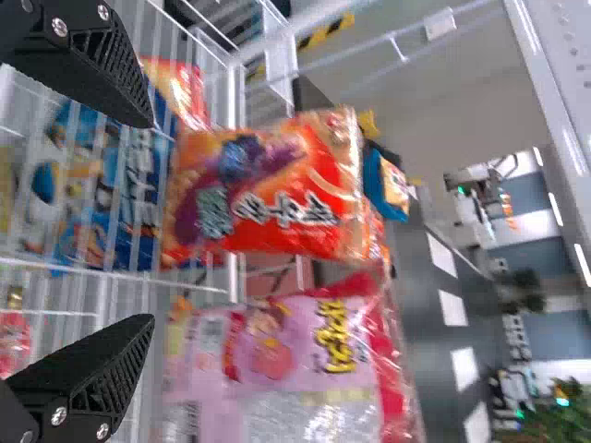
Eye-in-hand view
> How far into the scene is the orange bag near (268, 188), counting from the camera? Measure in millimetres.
330 millimetres
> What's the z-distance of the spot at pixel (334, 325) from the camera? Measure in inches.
11.5 inches
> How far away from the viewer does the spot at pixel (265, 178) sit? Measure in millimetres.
335 millimetres
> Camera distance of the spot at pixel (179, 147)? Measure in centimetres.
38.4 centimetres
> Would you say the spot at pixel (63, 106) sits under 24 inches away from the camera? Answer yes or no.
yes
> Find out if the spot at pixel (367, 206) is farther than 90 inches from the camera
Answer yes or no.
no
